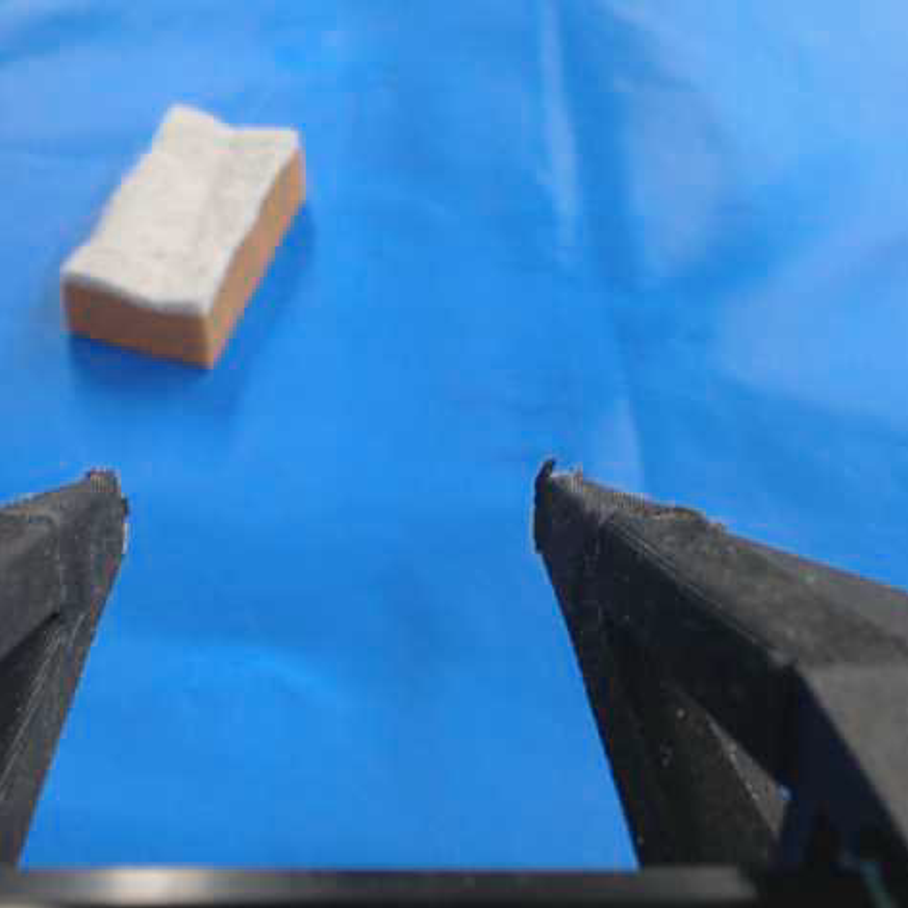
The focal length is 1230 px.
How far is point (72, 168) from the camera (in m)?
0.510
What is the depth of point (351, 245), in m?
0.485
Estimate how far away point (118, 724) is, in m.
0.351
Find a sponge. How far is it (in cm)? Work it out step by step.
Position in the image: (189, 233)
Opposite edges: (114, 193), (264, 275)
Apparent size = sqrt((264 - 114)**2 + (275 - 193)**2) = 171 px
Physical size ~ 6.3 cm
Distance from the camera = focal length * physical size / apparent size = 1230 * 6.3 / 171 = 45.3 cm
